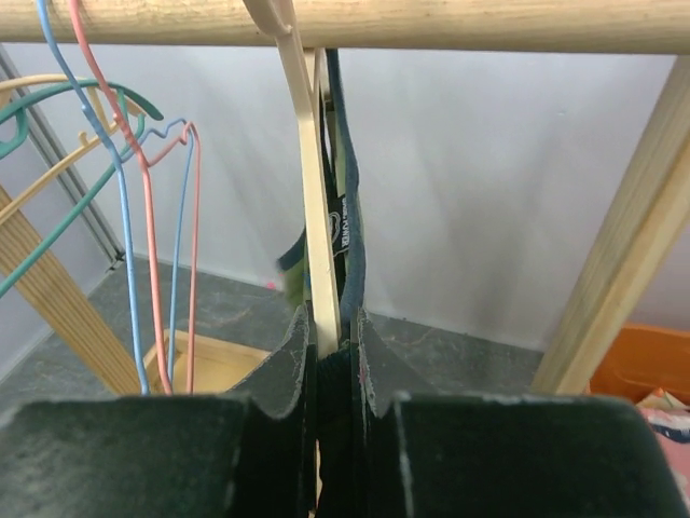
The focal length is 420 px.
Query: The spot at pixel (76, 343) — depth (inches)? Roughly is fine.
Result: It's about 20 in away.
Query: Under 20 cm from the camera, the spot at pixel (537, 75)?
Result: No.
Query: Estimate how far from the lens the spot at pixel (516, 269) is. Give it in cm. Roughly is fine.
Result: Approximately 61 cm.
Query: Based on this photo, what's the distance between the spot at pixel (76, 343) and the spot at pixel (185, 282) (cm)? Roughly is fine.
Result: It comes to 37 cm.
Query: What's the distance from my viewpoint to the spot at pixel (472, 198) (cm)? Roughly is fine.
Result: Close to 55 cm.
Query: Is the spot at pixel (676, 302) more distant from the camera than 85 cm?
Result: No.
